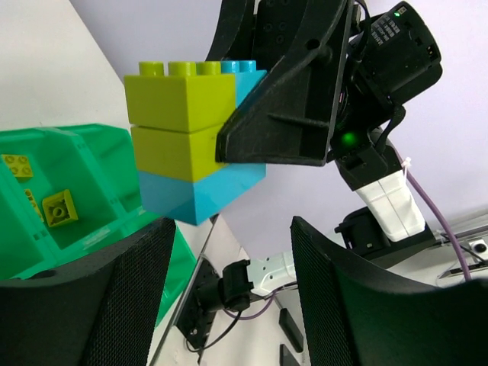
Should I tell a person facing the camera to turn to their left from the small yellow lego at pixel (17, 163) to find the yellow-green lego at pixel (188, 101)? yes
If you moved straight from the lens to each object at the same pace, which trip, to the yellow-green lego at pixel (188, 101) or the small yellow lego at pixel (17, 163), would be slower? the small yellow lego
Setting something down next to the yellow-green lego at pixel (188, 101) but not between the yellow-green lego at pixel (188, 101) and the small yellow lego at pixel (17, 163), which side of the yellow-green lego at pixel (188, 101) should it go, right or left? right
To bring the camera into contact with one of the small yellow lego at pixel (17, 163) or the yellow-green lego at pixel (188, 101), which needs more travel? the small yellow lego
